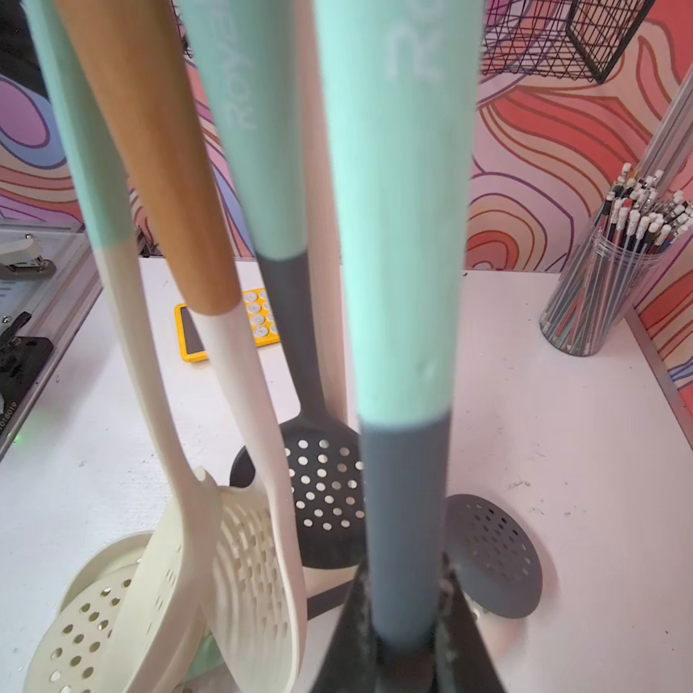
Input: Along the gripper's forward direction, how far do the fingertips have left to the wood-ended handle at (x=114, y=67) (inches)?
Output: 1 in along the approach axis.
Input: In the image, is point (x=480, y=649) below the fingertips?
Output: Yes.
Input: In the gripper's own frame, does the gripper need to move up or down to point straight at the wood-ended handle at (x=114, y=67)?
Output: Move up.
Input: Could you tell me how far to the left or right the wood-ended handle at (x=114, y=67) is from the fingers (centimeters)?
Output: Something like 6 cm to the left.
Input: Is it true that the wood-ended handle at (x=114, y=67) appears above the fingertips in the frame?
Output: Yes.
